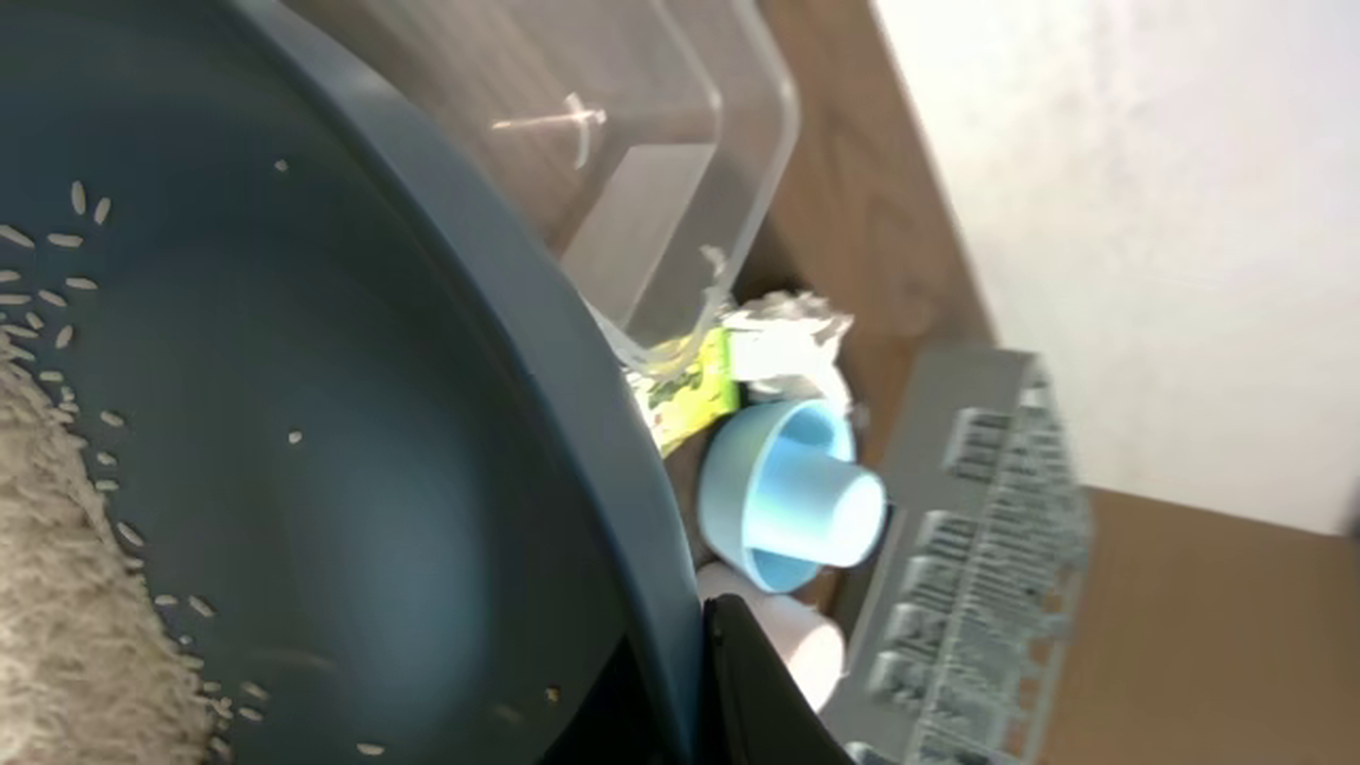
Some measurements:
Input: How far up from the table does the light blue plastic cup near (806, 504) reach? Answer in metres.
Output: I'd say 0.089 m.
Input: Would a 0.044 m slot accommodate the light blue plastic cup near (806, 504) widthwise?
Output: No
